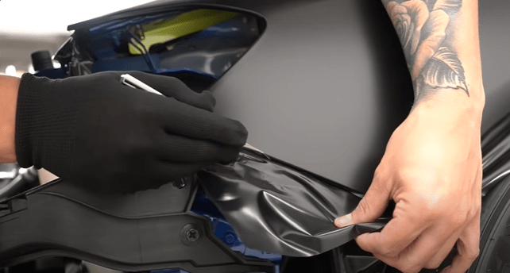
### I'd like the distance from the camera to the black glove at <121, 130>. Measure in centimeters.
52 centimetres

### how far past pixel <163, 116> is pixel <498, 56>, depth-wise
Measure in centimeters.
10 centimetres

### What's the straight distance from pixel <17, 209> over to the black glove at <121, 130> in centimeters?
13 centimetres

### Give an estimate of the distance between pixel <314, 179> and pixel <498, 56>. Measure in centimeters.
21 centimetres

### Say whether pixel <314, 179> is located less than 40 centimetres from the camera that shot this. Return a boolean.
False

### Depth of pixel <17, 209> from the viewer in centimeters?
58 centimetres

